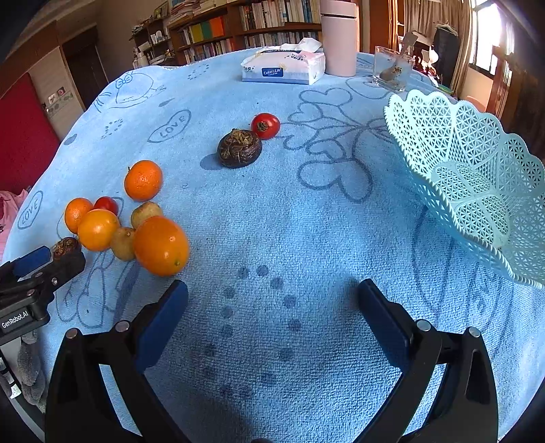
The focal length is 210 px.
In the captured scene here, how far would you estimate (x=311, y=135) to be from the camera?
0.191 metres

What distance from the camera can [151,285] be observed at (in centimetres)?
12.0

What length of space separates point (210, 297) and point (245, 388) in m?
0.056

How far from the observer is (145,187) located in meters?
0.156

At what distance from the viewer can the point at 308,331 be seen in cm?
9.7

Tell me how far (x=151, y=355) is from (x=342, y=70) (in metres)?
0.441

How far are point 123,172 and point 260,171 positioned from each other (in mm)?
175

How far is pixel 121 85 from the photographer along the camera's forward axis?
1.054 ft

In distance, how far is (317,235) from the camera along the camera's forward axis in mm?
131

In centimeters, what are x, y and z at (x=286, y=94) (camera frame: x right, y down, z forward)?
(2.3, -17.8, 25.1)

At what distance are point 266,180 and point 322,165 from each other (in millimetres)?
48

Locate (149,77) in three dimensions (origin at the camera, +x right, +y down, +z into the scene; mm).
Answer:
(-313, -378, 376)

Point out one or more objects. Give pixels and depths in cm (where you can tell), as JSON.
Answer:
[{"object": "pale-blue lattice plastic basket", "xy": [477, 191]}, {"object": "blue terry cloth", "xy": [273, 211], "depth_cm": 14.5}]

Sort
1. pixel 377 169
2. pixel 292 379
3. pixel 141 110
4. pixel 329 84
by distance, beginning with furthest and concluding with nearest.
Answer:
pixel 141 110, pixel 329 84, pixel 377 169, pixel 292 379

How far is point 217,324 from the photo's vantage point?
102 millimetres

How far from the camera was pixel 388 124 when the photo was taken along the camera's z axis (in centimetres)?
11.5

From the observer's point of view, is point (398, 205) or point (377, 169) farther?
point (377, 169)

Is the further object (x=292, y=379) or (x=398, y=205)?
(x=398, y=205)
